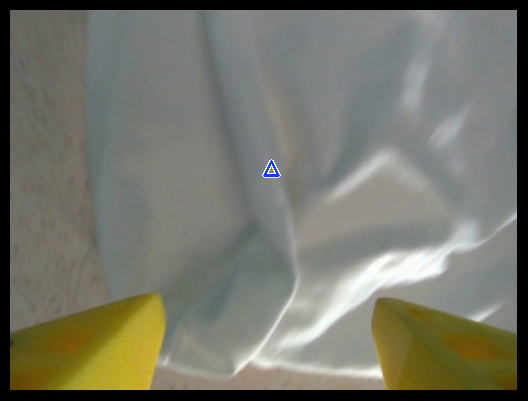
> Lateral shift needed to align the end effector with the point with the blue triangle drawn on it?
0.2 cm right.
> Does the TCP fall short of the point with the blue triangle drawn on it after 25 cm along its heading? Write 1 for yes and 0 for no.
0
